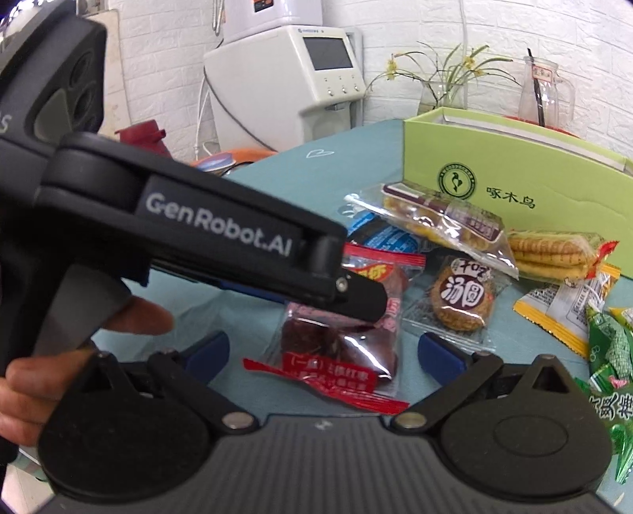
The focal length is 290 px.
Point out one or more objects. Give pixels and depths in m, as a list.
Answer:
- round brown cake [461, 300]: 0.148 m
- white appliance [285, 79]: 0.621 m

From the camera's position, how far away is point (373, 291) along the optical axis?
4.68 inches

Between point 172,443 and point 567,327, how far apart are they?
0.688ft

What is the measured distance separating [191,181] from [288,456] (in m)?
0.056

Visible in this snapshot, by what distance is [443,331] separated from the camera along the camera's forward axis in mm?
161

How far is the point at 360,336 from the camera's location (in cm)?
13.5

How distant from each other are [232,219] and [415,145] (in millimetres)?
230

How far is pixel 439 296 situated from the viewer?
15.6cm

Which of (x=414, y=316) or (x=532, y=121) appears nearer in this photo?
(x=414, y=316)

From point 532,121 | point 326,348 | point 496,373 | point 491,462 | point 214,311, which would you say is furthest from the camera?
point 532,121

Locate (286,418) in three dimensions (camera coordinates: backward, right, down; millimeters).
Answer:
(-56, -8, 33)

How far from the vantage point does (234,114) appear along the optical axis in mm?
799

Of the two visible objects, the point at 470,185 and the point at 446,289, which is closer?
the point at 446,289

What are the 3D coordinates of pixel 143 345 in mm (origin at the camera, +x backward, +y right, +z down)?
(-169, -124, 57)

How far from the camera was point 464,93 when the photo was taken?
0.591 meters

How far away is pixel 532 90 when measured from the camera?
418 mm

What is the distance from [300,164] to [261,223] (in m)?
0.401

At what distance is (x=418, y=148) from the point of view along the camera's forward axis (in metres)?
0.242
